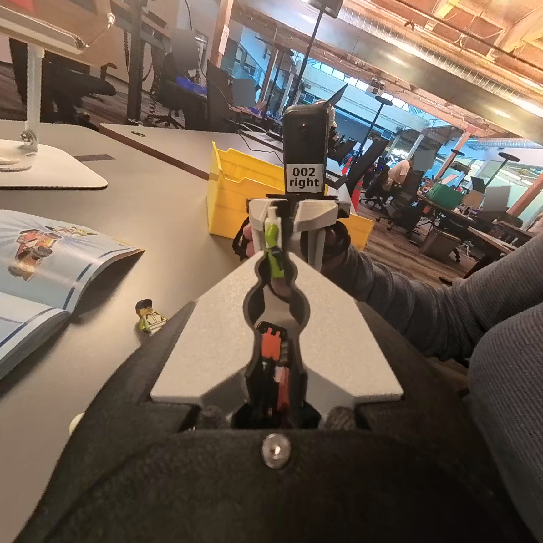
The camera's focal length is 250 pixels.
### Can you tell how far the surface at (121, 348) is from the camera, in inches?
7.7in

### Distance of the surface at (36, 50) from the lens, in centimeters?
34.3cm

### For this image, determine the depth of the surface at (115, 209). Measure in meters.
0.366m

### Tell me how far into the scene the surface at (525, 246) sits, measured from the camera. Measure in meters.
0.307m

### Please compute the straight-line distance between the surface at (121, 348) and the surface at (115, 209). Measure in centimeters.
24.8cm

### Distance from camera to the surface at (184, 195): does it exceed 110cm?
Nope

